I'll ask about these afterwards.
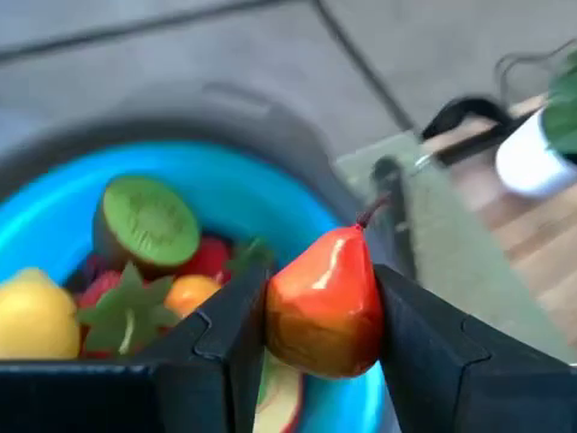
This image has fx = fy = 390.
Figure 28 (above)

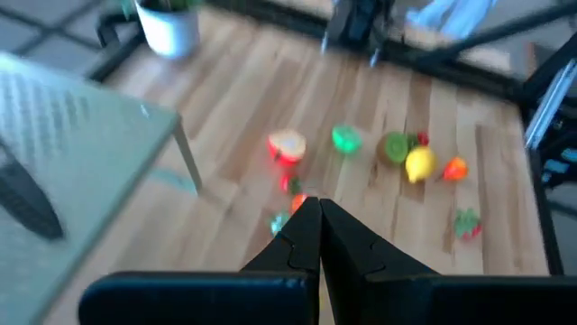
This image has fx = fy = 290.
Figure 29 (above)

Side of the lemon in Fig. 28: left.
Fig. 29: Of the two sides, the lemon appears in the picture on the right.
